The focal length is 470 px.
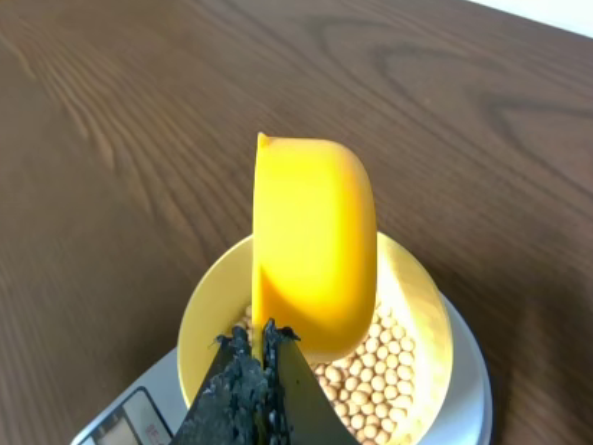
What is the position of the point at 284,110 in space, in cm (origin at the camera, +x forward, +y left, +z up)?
(41.0, 1.2, 9.9)

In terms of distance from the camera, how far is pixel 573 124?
0.347 m

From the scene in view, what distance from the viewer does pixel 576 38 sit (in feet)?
1.292

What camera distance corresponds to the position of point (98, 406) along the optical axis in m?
0.288

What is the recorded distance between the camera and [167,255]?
1.129 feet

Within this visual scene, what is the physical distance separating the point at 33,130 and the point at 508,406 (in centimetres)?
48.0

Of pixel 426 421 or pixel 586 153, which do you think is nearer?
pixel 426 421

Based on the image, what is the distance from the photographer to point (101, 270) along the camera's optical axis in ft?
1.139

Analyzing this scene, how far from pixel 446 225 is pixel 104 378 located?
0.810ft

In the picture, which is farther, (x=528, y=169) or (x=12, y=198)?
(x=12, y=198)

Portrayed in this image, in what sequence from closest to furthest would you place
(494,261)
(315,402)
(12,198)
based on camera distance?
(315,402) → (494,261) → (12,198)

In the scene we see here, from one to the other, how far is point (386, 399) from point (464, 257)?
0.121m

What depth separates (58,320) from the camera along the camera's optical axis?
1.079 feet

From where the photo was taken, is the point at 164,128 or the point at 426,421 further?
the point at 164,128

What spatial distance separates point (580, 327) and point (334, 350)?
0.702 feet

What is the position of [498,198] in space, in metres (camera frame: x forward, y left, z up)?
(0.324, -0.132, 0.017)

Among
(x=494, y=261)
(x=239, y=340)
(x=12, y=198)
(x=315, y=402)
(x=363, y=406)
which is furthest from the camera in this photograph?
(x=12, y=198)

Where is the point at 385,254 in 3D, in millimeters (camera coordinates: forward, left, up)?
(223, -40, -15)

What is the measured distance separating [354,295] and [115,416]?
21.5 cm

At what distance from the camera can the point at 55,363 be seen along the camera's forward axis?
310 mm

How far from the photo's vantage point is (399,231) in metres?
0.323

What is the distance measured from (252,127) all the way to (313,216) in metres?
0.307

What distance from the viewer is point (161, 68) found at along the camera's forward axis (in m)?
0.482
